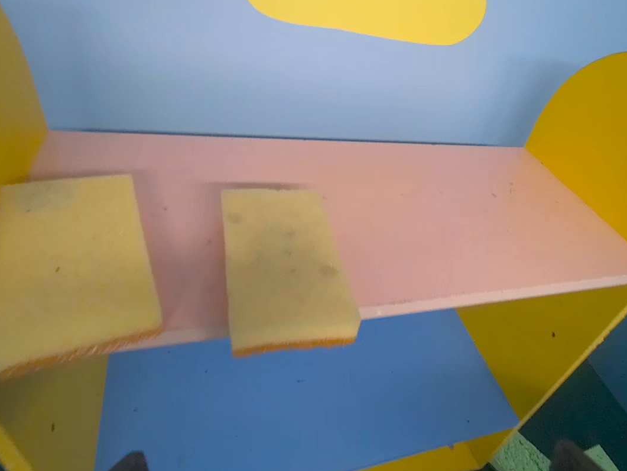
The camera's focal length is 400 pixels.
### Would lifting the yellow sponge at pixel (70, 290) straight up in the picture leave it on the left side of the image?
yes

### To remove the yellow sponge from the shot by discarding one half, right or left, which half goes?
left

